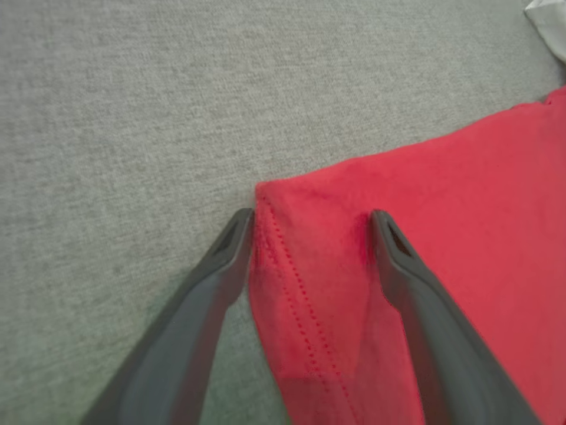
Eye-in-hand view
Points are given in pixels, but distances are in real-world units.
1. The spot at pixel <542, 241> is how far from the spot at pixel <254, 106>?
About 15.2 centimeters.
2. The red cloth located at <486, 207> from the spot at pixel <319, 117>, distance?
About 9.0 centimeters.
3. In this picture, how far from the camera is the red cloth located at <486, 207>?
About 12.9 centimeters.
